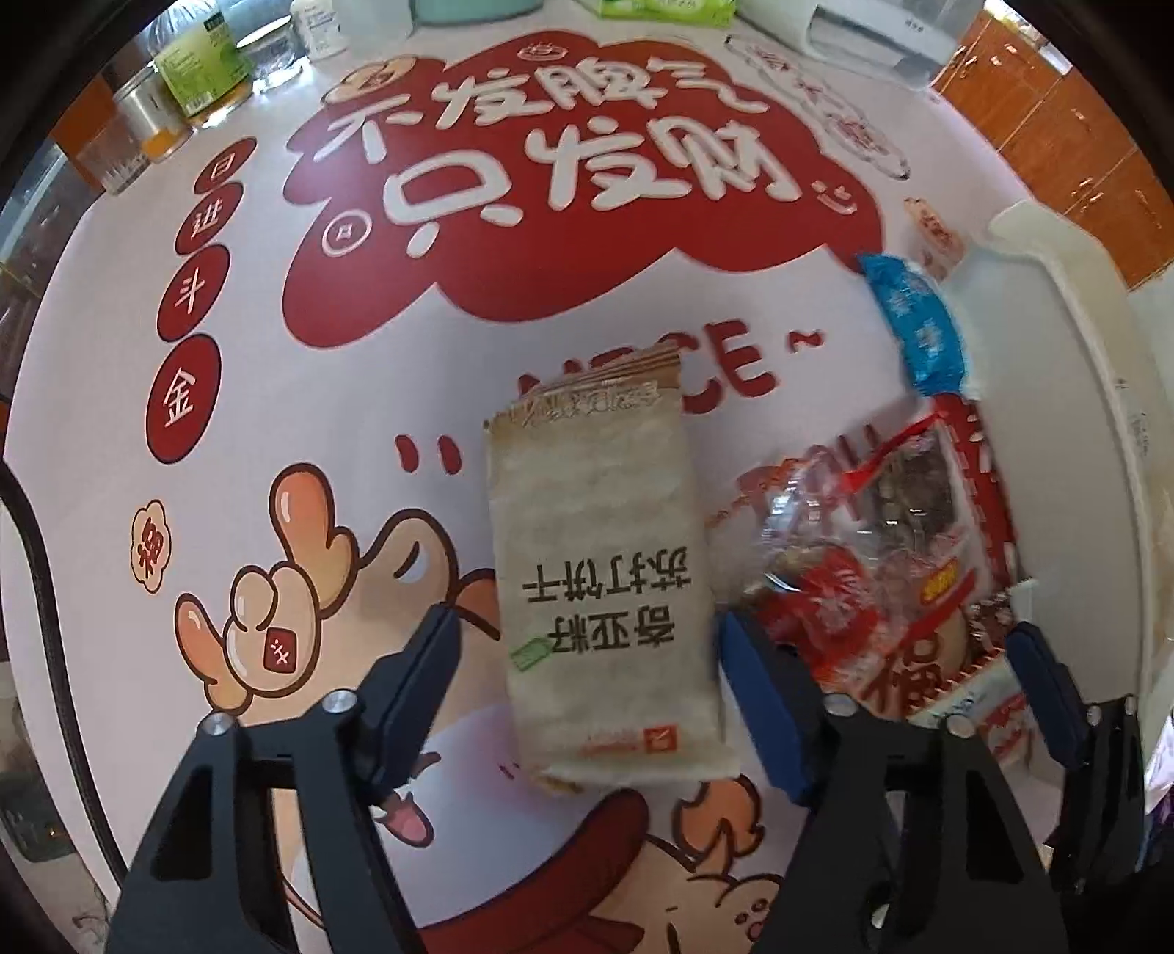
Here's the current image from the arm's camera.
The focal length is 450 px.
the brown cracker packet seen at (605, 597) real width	5.8 cm
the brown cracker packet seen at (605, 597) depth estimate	11.8 cm
